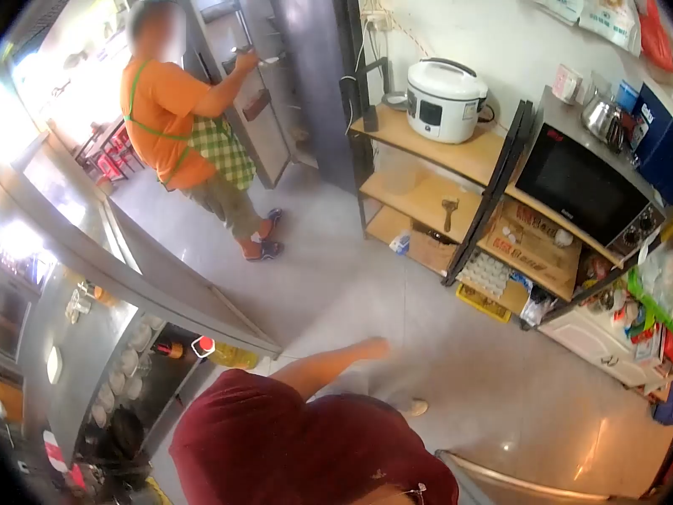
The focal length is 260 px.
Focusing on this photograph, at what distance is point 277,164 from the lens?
184.1 centimetres

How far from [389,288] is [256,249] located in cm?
86.8

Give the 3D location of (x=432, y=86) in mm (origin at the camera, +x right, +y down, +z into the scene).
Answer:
(286, -505, 625)

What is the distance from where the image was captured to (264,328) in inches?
58.75

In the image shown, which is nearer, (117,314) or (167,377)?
(117,314)

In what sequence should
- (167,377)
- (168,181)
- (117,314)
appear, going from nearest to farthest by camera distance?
1. (117,314)
2. (168,181)
3. (167,377)

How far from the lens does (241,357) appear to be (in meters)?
1.278

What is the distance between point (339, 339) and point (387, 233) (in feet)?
2.234

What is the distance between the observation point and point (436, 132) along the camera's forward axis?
729 millimetres

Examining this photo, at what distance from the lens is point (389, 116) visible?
90.0 cm

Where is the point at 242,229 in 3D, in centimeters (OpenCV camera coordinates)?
(-52.6, -12.5, 137.6)

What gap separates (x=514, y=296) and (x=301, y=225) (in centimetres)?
141.9

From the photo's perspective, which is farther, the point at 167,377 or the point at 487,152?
the point at 167,377

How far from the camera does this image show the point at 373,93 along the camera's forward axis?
960mm

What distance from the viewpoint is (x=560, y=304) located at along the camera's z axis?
855mm

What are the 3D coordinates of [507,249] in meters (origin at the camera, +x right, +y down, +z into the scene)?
(0.690, -0.012, 0.882)

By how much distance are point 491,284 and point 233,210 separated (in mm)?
1436

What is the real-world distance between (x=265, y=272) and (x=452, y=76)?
1486mm

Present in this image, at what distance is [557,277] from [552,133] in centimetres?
63.1

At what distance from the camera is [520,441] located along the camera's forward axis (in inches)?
39.27

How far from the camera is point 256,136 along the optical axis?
4.838 feet

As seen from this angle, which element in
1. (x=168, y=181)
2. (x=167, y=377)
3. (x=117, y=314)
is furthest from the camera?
(x=167, y=377)
